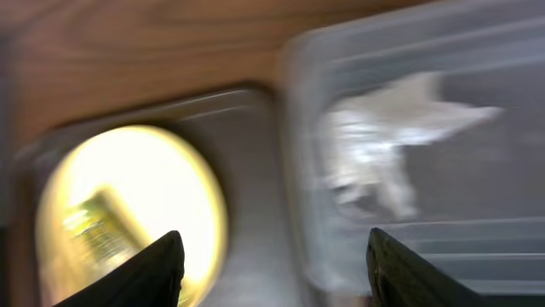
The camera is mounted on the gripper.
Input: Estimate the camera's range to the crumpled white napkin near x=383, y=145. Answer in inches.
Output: I'd say 8.7 in.
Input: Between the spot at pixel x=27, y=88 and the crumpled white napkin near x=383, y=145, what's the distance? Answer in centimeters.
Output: About 39.3 cm apart.
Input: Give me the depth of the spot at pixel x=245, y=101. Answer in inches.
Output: Estimated at 9.9 in.
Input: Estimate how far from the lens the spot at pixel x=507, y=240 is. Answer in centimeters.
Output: Approximately 20.1 cm.
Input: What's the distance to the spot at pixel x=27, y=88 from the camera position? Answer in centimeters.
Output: 31.9 cm or so.
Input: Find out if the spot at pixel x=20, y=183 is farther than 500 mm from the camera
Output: no
